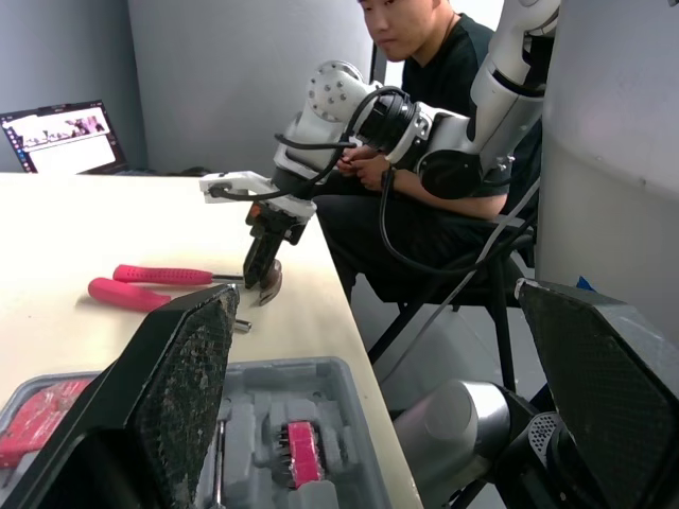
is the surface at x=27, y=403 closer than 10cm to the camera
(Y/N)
N
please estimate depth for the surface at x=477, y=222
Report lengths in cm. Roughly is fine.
89cm
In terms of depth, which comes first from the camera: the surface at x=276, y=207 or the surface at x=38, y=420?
the surface at x=38, y=420
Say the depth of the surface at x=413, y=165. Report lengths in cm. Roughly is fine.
41cm
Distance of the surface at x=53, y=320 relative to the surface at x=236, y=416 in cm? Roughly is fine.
22cm
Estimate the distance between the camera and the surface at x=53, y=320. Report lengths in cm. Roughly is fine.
38cm
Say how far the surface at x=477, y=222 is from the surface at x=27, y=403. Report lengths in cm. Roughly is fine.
81cm
